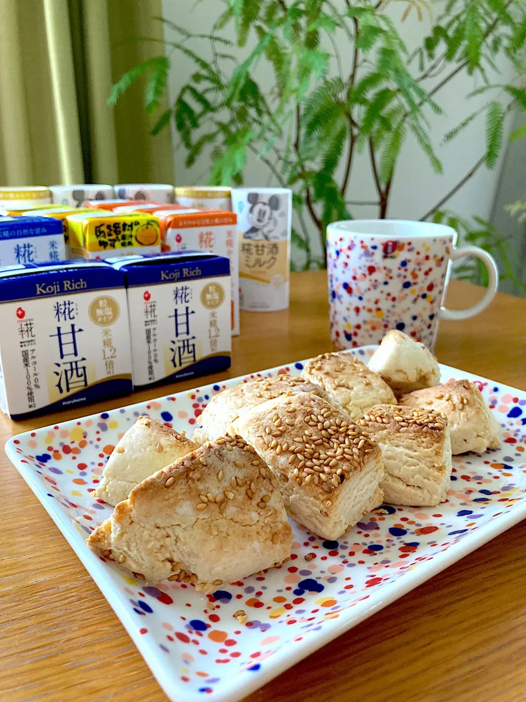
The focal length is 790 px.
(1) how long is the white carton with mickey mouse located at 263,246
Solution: 9.4 centimeters
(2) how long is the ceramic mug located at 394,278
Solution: 10.9 centimeters
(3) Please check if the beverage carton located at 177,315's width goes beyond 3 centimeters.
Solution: yes
